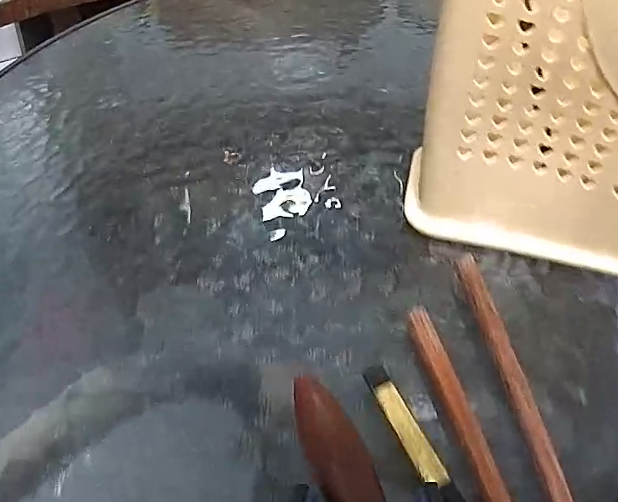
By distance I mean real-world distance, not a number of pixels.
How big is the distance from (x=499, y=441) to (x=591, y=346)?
0.055 metres

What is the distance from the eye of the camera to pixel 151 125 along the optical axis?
0.265 metres

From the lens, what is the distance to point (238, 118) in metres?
0.265

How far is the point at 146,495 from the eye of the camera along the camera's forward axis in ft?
0.410

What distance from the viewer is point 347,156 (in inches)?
9.27

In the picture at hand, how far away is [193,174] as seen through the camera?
0.751 feet

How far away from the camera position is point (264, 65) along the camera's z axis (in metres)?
0.316

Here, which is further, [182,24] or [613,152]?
[182,24]

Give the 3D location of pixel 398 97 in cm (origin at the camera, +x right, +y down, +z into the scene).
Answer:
(4.8, -8.9, 28.2)

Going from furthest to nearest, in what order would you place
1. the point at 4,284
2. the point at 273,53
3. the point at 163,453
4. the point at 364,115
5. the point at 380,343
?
the point at 273,53, the point at 364,115, the point at 4,284, the point at 380,343, the point at 163,453

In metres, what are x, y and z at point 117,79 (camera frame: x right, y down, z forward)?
(-0.128, -0.119, 0.316)

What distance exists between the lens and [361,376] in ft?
0.497

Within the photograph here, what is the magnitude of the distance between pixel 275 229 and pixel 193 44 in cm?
22.4

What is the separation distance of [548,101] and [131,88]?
0.824 feet

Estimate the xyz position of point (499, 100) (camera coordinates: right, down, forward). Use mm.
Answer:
(58, -50, 150)

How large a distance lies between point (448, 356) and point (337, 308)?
0.131 feet

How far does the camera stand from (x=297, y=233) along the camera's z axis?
19.8 cm

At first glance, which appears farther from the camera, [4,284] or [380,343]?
[4,284]

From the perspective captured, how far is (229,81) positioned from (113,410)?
8.50 inches

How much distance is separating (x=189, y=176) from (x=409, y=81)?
0.149 metres

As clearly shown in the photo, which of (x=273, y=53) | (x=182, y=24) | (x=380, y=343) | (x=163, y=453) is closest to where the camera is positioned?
(x=163, y=453)

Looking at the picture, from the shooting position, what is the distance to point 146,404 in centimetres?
14.6

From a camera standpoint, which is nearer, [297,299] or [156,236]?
[297,299]
